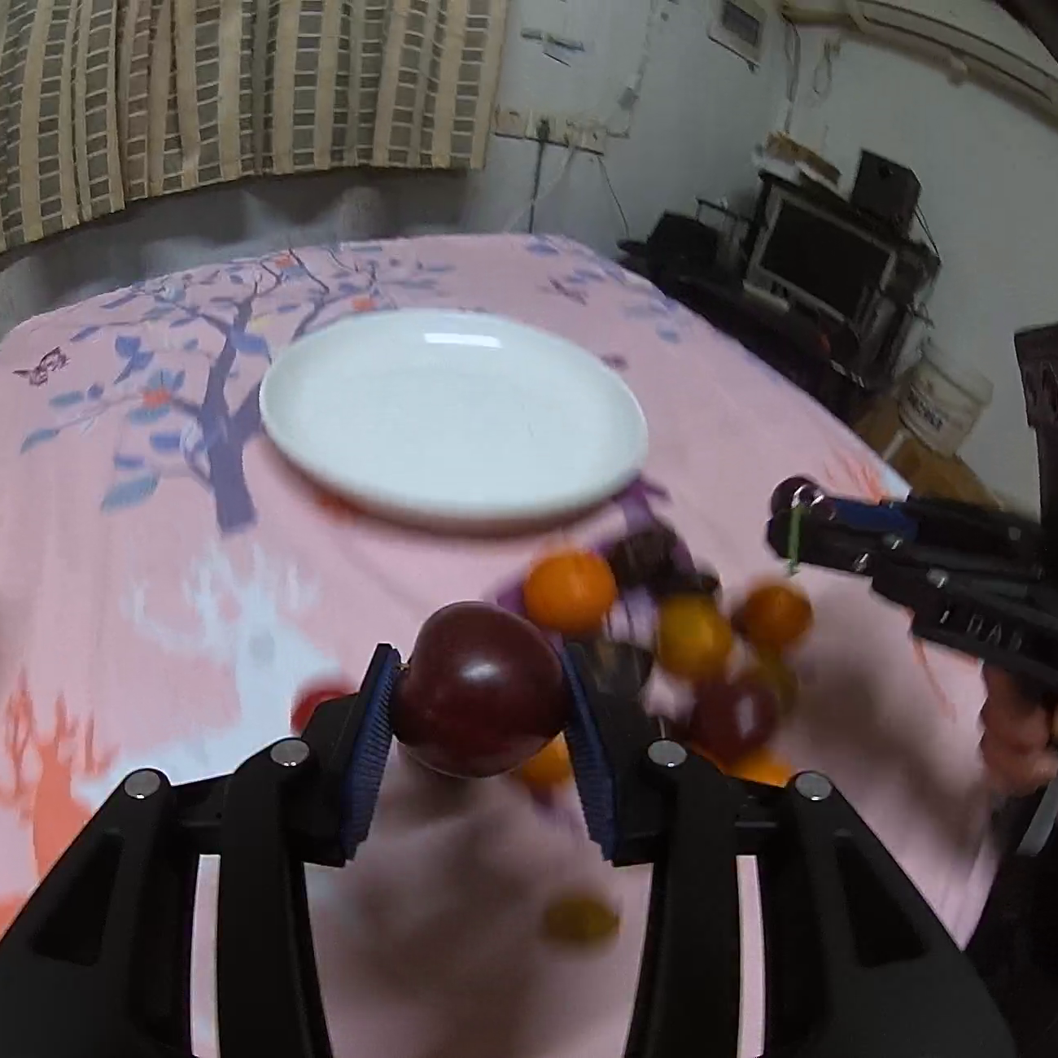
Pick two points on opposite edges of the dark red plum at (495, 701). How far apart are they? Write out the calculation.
Actual size ≈ 3.6 cm
Endpoints: (407, 661), (561, 731)
Apparent size = √((561 − 407)² + (731 − 661)²) = 169 px
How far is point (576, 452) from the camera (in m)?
0.33
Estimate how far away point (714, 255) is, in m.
1.10
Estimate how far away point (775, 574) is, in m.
0.28
